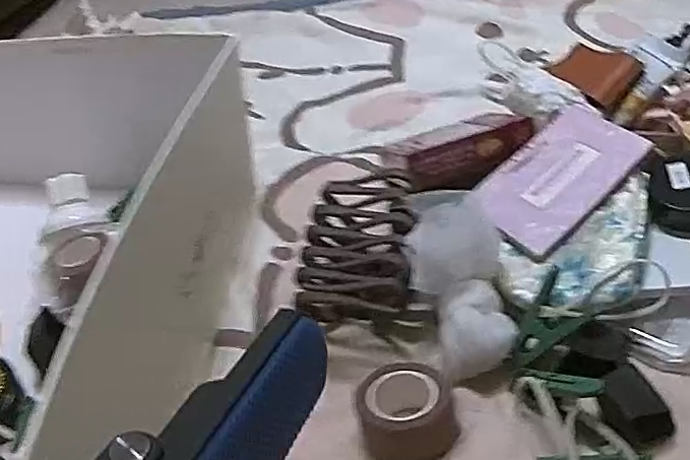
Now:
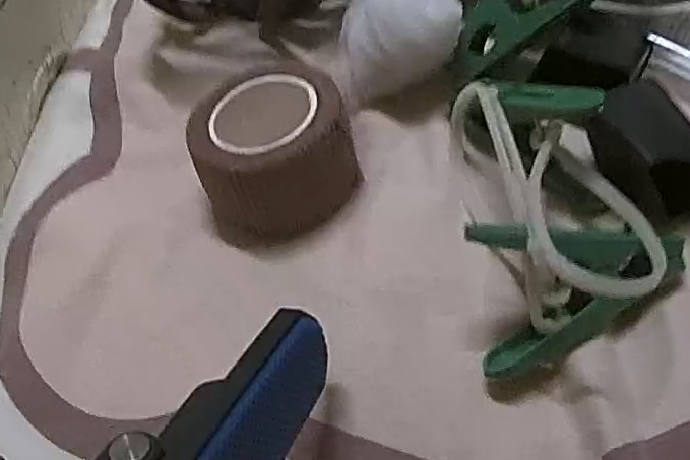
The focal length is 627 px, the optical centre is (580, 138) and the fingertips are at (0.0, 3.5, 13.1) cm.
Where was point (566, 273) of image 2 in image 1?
out of view
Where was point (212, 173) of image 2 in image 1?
[375, 430]
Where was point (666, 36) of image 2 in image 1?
[641, 328]
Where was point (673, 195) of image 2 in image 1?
[644, 432]
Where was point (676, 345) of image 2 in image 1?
out of view
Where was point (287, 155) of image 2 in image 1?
[423, 422]
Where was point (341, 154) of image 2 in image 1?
[451, 417]
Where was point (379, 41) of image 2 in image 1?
[465, 348]
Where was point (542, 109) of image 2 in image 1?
[567, 390]
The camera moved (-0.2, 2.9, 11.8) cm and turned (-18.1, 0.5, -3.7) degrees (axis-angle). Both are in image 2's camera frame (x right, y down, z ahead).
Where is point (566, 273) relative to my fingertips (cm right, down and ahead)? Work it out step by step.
Match in image 1: out of view, so can't triangulate
Estimated depth ≈ 12.4 cm
Right of the camera = (x - centre x) · depth / focal length = (566 - 580) · 12.4 / 627 = -0.3 cm
Down from the camera = (y - centre y) · depth / focal length = (273 - 138) · 12.4 / 627 = 2.7 cm
From the fingertips = (right, down, depth) - fingertips = (-0.3, 2.7, 12.4) - (0.0, 3.5, 13.1) = (-0.3, -0.8, -0.7) cm
Is that point where the fingertips would close? yes
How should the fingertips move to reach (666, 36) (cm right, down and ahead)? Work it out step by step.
Match in image 1: (641, 328)
Lens distortion: too large to triangulate
Estimated depth ≈ 18.6 cm
Right of the camera = (x - centre x) · depth / focal length = (666 - 580) · 18.6 / 627 = 2.6 cm
Down from the camera = (y - centre y) · depth / focal length = (36 - 138) · 18.6 / 627 = -3.0 cm
From the fingertips = (right, down, depth) - fingertips = (2.6, -3.0, 18.6) - (0.0, 3.5, 13.1) = (2.6, -6.5, 5.5) cm
Is that point where the fingertips would close? no
